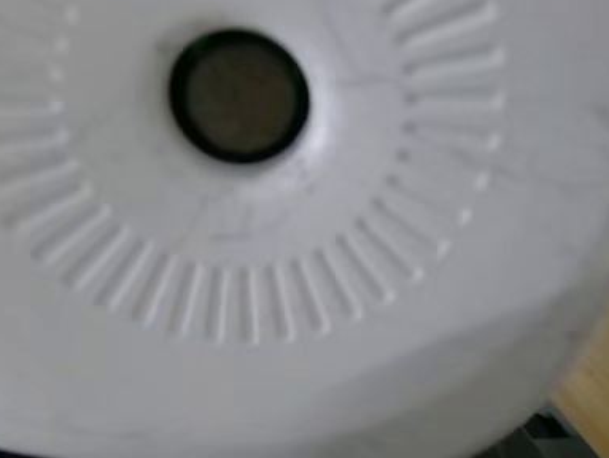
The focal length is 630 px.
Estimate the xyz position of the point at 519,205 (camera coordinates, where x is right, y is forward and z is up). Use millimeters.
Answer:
(19, 54, 2)

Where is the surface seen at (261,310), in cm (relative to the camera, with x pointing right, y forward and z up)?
(-0.4, 5.8, -0.8)

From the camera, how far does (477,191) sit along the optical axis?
0.055 m

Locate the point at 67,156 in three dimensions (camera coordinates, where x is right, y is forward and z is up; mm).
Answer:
(-22, 59, 7)

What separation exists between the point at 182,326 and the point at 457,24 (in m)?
0.036

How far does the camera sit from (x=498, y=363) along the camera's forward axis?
0.179 ft

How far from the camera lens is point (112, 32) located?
0.186ft

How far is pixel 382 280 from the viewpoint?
54mm

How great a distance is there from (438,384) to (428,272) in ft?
0.033

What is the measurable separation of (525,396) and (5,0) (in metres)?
0.057

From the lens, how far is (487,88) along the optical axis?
51 mm

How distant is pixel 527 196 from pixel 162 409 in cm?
3.9

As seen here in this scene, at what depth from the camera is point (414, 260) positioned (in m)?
0.054

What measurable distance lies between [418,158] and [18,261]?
38 millimetres

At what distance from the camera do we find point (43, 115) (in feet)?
0.189

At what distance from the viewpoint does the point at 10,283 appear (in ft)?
0.188

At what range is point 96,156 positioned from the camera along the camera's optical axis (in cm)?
5.9

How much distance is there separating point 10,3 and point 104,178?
0.053ft
